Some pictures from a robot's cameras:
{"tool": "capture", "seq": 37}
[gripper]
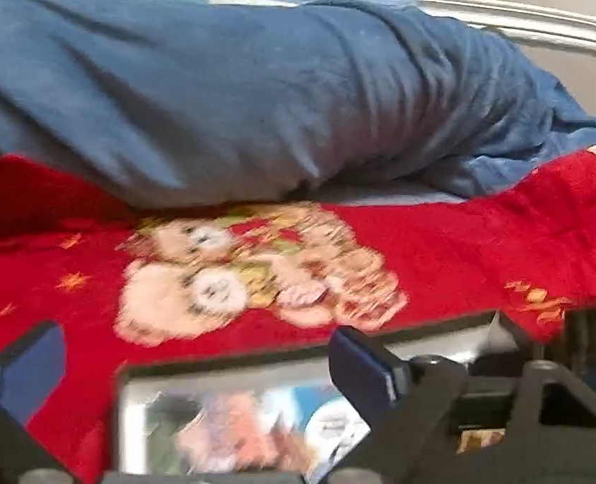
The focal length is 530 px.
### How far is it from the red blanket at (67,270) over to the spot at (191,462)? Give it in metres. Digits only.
0.301

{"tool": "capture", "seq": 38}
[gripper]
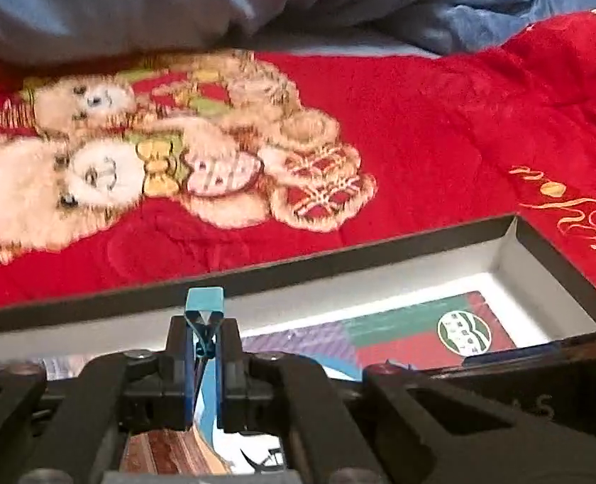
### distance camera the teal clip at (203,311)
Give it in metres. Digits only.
0.141

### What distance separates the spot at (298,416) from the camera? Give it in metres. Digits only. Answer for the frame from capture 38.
0.082

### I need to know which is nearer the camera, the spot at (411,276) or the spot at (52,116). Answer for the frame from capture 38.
spot at (411,276)

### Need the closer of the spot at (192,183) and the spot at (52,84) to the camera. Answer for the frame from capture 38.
spot at (192,183)

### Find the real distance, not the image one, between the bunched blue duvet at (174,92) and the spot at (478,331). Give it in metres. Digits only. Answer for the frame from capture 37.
0.432

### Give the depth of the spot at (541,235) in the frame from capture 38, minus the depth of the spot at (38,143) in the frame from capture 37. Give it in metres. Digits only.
-0.267

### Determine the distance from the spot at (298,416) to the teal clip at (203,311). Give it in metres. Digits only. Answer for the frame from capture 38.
0.065

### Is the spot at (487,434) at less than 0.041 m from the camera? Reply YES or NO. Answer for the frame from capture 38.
NO

